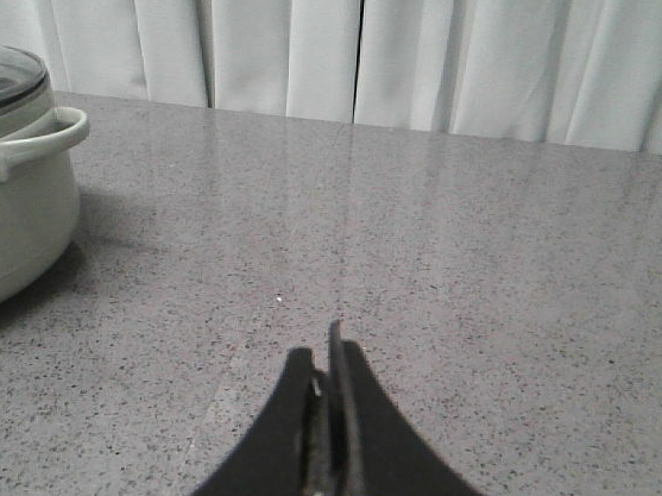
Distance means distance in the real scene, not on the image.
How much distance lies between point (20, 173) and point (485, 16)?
0.536m

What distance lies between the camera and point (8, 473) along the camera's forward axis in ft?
0.950

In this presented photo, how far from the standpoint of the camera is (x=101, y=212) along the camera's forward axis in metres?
0.525

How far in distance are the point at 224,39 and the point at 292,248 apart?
1.276 feet

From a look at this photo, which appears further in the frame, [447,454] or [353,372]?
[447,454]

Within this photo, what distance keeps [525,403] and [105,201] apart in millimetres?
399

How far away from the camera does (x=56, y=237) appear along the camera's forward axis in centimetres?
40.7

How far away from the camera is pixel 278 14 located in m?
0.733

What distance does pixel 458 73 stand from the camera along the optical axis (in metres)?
0.733

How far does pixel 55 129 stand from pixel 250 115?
410mm

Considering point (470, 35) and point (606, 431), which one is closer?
point (606, 431)

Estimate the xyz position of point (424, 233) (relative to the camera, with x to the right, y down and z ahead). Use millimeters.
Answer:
(84, -13, 525)

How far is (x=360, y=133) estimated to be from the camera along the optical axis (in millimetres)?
739

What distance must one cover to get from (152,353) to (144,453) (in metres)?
0.077

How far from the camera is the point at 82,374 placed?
350mm

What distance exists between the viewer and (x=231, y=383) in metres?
0.351

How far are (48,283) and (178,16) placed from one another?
449mm

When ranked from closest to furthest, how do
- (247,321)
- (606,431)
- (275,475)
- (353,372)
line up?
(275,475), (353,372), (606,431), (247,321)

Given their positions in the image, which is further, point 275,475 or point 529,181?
point 529,181

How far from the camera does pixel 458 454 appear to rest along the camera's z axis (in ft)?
1.040

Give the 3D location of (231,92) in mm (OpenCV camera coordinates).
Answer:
(-136, -212, 787)

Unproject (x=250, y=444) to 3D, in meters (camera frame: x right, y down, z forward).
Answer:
(-0.011, 0.026, 0.080)

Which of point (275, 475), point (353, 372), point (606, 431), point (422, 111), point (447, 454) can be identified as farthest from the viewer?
point (422, 111)
